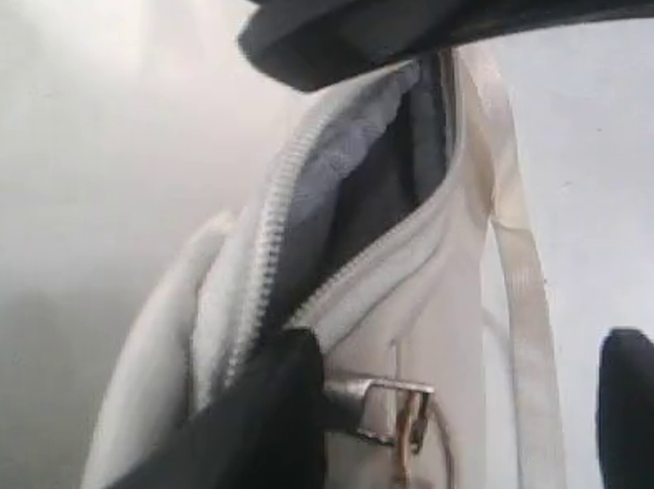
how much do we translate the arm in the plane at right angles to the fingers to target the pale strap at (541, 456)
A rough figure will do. right by 4 centimeters / down by 16 centimeters
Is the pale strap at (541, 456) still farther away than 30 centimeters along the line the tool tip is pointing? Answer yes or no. no
